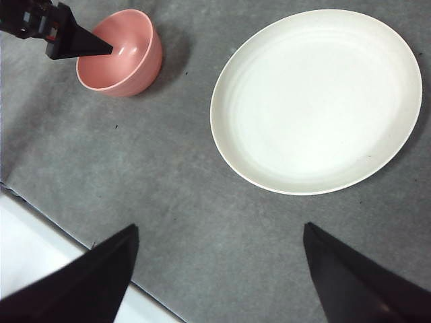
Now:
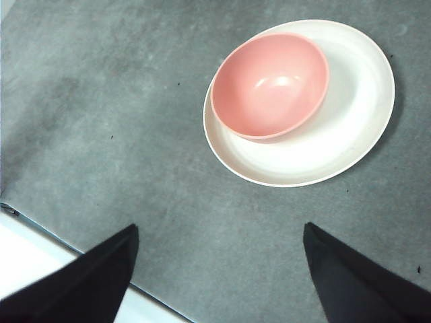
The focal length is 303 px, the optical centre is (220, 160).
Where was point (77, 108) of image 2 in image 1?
[83, 93]
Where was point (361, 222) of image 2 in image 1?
[373, 237]
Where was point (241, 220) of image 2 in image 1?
[245, 224]
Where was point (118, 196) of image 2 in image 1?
[121, 189]
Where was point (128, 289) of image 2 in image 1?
[128, 288]
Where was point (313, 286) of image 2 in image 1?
[317, 302]
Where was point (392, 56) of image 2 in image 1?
[421, 54]
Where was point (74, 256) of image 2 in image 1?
[74, 247]
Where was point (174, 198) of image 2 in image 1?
[176, 196]
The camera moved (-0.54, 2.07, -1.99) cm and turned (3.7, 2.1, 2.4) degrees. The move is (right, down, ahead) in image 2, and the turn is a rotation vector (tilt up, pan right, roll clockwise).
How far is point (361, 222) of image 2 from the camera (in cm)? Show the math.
Match in image 1: (373, 237)
Lens distortion: small
Without the rotation = (373, 237) rotated by (-3.7, -2.1, -2.4) degrees = (365, 250)
Disparity in y = 250 - 222 = 28 px
Pixels from centre = 250 - 160 = 90 px
Depth = (focal length * move down - pixels from centre * move ahead) / disparity = (303 * 2.07 - 90 * (-1.99)) / 28 = (627.21 - (-179.1)) / 28 = 806.31 / 28 = 28.8 cm
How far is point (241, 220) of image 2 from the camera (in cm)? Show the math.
Match in image 1: (245, 224)
Lens distortion: small
Without the rotation = (245, 224) rotated by (-3.7, -2.1, -2.4) degrees = (237, 244)
Disparity in y = 244 - 220 = 24 px
Pixels from centre = 244 - 160 = 84 px
Depth = (focal length * move down - pixels from centre * move ahead) / disparity = (303 * 2.07 - 84 * (-1.99)) / 24 = (627.21 - (-167.16)) / 24 = 794.37 / 24 = 33.1 cm
